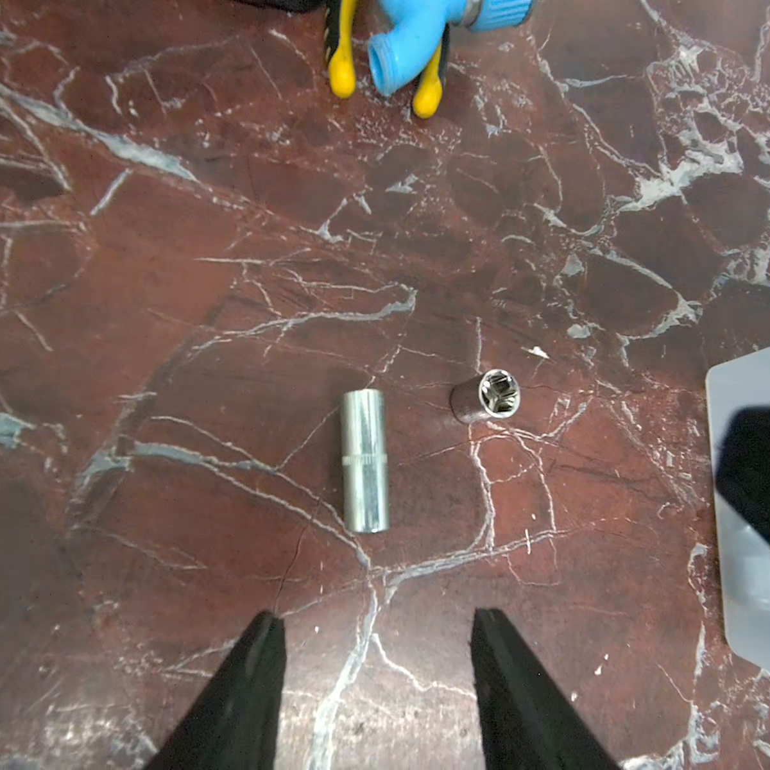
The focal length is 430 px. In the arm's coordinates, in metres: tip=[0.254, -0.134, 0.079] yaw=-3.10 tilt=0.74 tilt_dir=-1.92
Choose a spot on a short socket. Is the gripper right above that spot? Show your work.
Short socket: at (489, 398)
Going straight down, the gripper lands at: (317, 568)
Error right in the picture: about 0.059 m
Error up in the picture: about 0.059 m
Picture right, in the arm's axes = (cos(yaw), sin(yaw)) = (cos(-3.10), sin(-3.10)) = (-0.999, -0.042)
Picture up, in the arm's axes = (-sin(yaw), cos(yaw)) = (0.042, -0.999)
Move = error right * picture right + error up * picture up = 0.059 * (-0.999, -0.042) + 0.059 * (0.042, -0.999) = (-0.056, -0.061) m
Goal = tip + move = (0.254, -0.134) + (-0.056, -0.061) = (0.198, -0.195) m
Length of the move = sqrt((-0.056)^2 + (-0.061)^2) = 0.083 m
Lined up (within 0.02 m)? 0.083 >= 0.02, so no
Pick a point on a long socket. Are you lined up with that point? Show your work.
Long socket: at (364, 462)
Going straight down, the gripper lands at: (317, 568)
Error right in the picture: about 0.012 m
Error up in the picture: about 0.036 m
Picture right, in the arm's axes = (cos(yaw), sin(yaw)) = (cos(-3.10), sin(-3.10)) = (-0.999, -0.042)
Picture up, in the arm's axes = (-sin(yaw), cos(yaw)) = (0.042, -0.999)
Move = error right * picture right + error up * picture up = 0.012 * (-0.999, -0.042) + 0.036 * (0.042, -0.999) = (-0.010, -0.036) m
Goal = tip + move = (0.254, -0.134) + (-0.010, -0.036) = (0.244, -0.170) m
Length of the move = sqrt((-0.010)^2 + (-0.036)^2) = 0.037 m
Lined up (within 0.02 m)? 0.037 >= 0.02, so no
